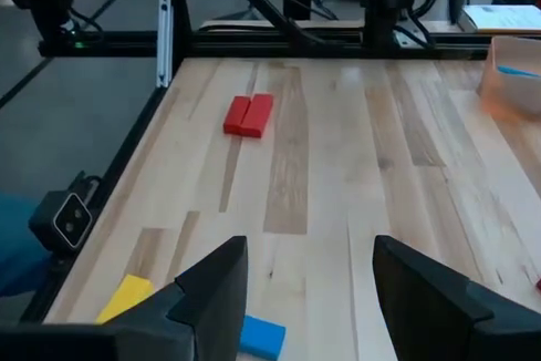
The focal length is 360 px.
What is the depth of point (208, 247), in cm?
36.7
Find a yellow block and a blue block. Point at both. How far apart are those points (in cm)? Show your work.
Yellow block: pixel (135, 289), depth ≈ 31.8 cm
Blue block: pixel (261, 333), depth ≈ 28.8 cm
Gap in the image plane ≈ 11.6 cm
Depth gap = 31.8 − 28.8 = 3.0 cm
Straight-line distance = √(gap in the image plane² + depth gap²) = √(11.6² + 3.0²) = 12.0 cm
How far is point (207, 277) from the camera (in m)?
0.08
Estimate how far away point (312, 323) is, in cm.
30.9
